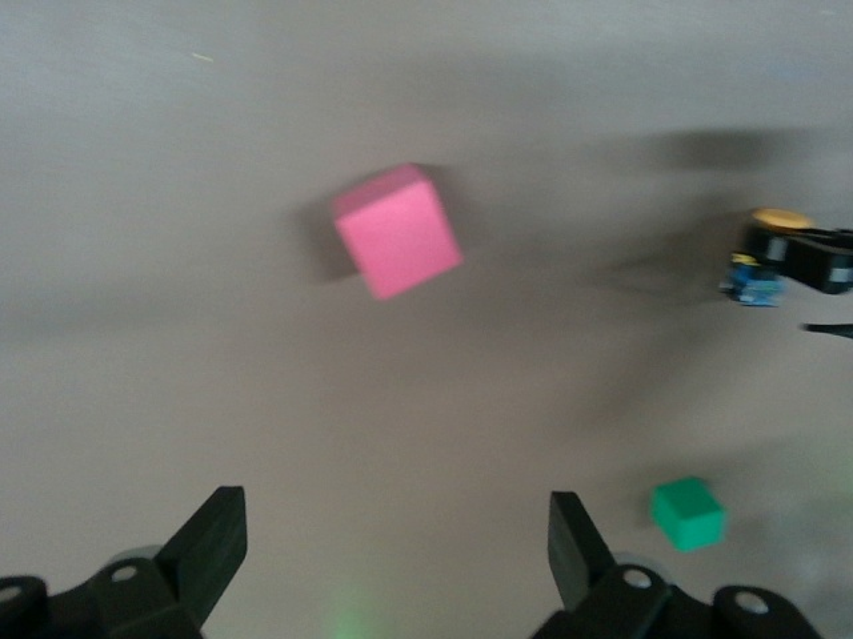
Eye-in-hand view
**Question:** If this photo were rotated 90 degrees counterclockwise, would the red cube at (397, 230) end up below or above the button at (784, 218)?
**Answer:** below

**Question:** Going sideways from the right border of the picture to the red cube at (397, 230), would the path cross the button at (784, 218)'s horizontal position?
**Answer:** yes

